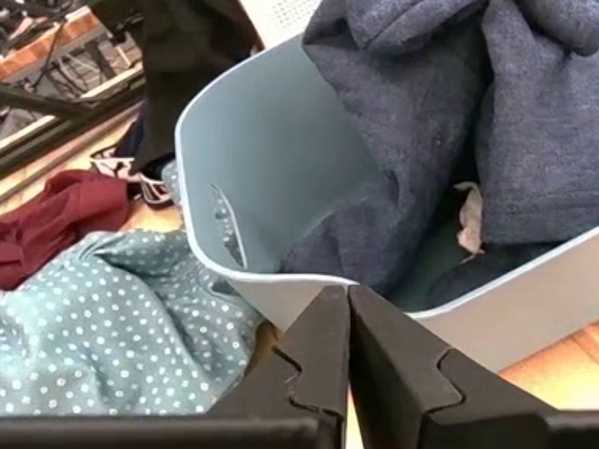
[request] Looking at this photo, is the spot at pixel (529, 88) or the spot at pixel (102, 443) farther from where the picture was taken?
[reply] spot at pixel (529, 88)
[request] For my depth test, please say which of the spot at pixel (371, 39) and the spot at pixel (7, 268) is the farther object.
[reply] spot at pixel (7, 268)
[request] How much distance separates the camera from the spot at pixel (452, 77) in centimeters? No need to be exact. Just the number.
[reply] 21
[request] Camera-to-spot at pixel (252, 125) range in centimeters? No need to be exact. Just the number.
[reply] 30
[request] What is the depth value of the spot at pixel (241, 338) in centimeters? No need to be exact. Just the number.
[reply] 27
